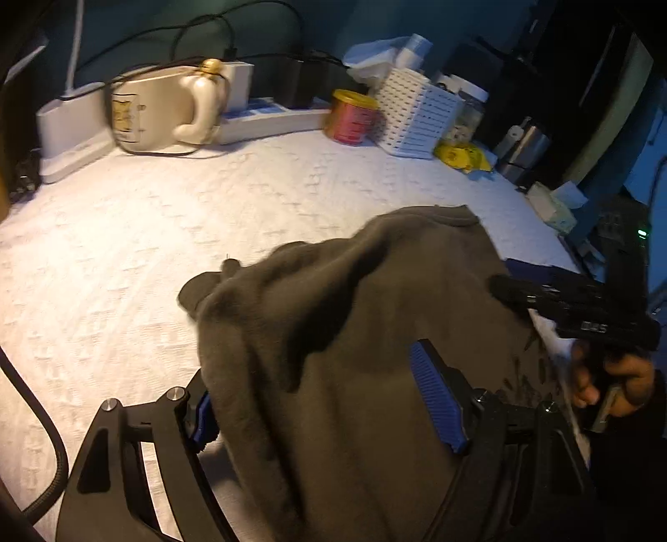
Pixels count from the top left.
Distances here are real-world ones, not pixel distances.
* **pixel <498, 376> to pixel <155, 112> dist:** 13 inches.
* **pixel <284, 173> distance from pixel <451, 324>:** 7 inches.
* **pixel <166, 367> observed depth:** 4 inches.
